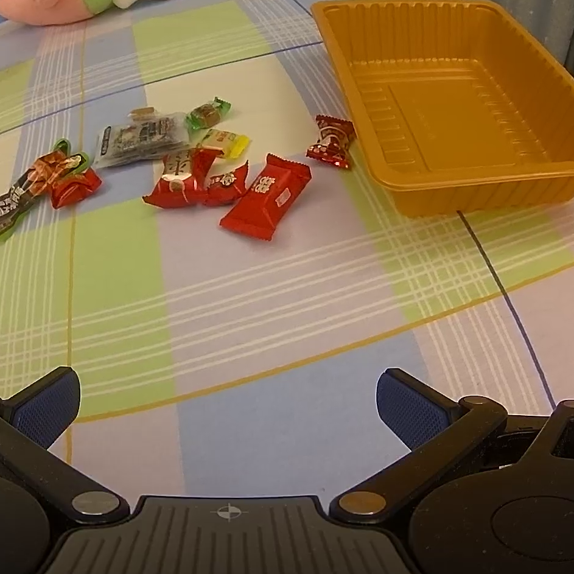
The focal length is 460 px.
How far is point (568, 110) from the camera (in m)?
0.286
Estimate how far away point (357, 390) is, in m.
0.247
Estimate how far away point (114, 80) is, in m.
0.483
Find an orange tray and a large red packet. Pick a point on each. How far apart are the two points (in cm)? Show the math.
Orange tray: pixel (464, 115), depth ≈ 36.6 cm
Large red packet: pixel (254, 217), depth ≈ 31.1 cm
Offset in the image plane ≈ 22.7 cm
Depth offset = 36.6 − 31.1 = 5.5 cm
Distance = √(offset in the image plane² + depth offset²) = √(22.7² + 5.5²) = 23.4 cm
